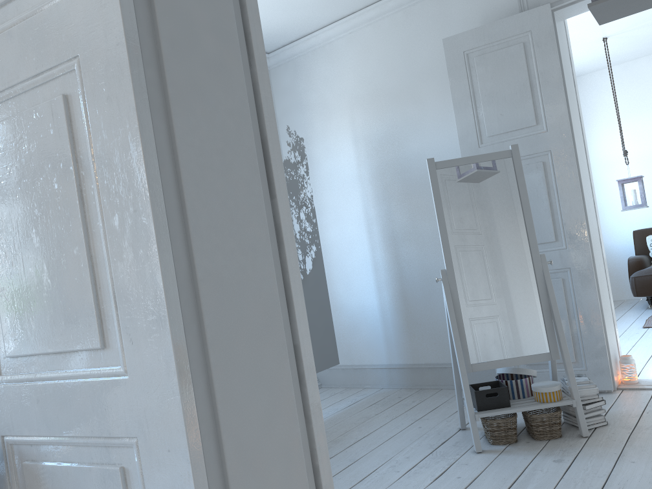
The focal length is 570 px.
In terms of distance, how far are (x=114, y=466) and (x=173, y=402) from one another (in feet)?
0.72

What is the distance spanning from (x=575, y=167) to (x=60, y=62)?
10.0ft

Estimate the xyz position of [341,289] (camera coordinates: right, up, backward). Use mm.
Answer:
(123, -364, -4629)

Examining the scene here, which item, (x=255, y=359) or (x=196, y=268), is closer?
(x=196, y=268)

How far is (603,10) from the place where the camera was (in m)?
1.90

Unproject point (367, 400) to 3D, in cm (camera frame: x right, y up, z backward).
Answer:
(30, -112, -411)

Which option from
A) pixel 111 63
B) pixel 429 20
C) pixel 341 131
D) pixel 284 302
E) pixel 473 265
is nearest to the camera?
pixel 111 63

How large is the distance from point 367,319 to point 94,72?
3.64m

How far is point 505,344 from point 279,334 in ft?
6.67

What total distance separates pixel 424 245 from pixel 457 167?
117 cm

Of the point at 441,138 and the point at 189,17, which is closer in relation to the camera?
the point at 189,17

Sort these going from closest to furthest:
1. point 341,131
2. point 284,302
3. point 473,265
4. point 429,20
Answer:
point 284,302, point 473,265, point 429,20, point 341,131

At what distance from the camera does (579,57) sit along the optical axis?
634 cm

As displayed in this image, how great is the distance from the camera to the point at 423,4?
4.02 m

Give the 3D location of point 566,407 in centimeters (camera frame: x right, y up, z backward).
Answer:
(125, -85, -296)

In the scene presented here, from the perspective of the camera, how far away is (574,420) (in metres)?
2.91

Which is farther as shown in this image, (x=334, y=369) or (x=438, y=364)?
(x=334, y=369)

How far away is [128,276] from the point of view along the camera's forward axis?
3.42ft

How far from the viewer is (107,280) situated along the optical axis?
1078 mm

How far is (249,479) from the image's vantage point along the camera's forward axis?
1092 millimetres

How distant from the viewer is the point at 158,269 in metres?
1.00

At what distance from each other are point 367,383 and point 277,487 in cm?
345

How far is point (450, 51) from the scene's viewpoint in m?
3.73
